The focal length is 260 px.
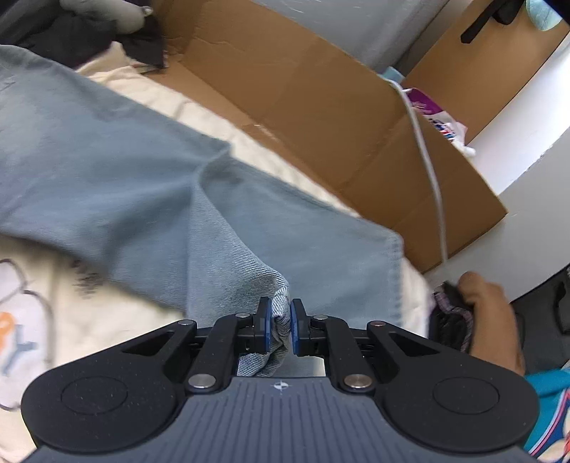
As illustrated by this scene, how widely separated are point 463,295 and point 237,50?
0.597 meters

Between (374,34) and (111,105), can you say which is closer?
(111,105)

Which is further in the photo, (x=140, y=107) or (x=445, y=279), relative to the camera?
(x=445, y=279)

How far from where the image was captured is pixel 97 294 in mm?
202

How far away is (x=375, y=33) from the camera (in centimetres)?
34.3

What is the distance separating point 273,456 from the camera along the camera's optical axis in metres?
0.037

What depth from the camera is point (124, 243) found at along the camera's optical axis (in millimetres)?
222

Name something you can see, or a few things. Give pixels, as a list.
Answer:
- white cable [430,171]

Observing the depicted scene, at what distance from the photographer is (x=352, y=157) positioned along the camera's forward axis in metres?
0.421

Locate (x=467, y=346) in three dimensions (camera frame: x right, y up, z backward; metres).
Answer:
(0.225, -0.124, -0.260)

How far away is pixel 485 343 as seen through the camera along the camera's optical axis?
0.266 meters

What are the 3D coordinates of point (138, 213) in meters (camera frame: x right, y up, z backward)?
(-0.147, 0.033, -0.236)

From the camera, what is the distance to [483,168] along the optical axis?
1.477 ft

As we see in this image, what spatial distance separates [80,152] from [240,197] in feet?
0.745

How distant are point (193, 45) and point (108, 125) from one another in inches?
13.37

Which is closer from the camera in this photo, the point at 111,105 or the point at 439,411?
the point at 439,411

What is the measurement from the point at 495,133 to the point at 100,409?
30.79 inches

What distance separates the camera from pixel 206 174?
0.996 feet
